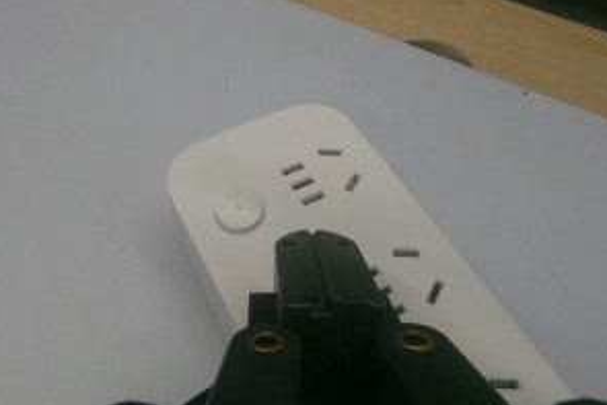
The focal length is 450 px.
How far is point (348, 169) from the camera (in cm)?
14.2
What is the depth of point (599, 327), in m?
0.152
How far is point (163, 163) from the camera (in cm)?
18.2
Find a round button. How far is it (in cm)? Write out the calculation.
Location: (239, 212)
Edge pixels: (215, 211), (262, 211)
Size in pixels = 262 - 215 = 47 px
True size: about 1.4 cm
Distance from the camera = focal length * true size / size in pixels = 450 * 1.4 / 47 = 13.4 cm
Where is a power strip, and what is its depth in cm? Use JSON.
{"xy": [311, 214], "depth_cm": 13.4}
